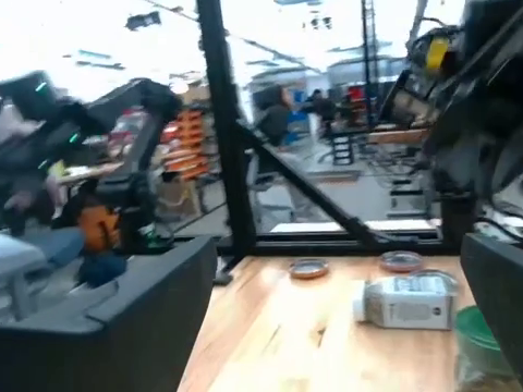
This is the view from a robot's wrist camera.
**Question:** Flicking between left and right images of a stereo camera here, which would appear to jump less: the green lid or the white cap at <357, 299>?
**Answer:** The white cap.

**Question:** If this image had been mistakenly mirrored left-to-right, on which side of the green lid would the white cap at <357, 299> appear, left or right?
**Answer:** Right.

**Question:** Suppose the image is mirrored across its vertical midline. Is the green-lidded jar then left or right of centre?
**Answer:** Left.

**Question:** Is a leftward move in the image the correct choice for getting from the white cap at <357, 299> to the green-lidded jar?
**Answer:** No.

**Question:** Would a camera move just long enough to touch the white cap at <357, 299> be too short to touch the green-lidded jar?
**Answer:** No.

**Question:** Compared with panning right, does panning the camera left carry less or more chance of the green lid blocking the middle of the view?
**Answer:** Less.

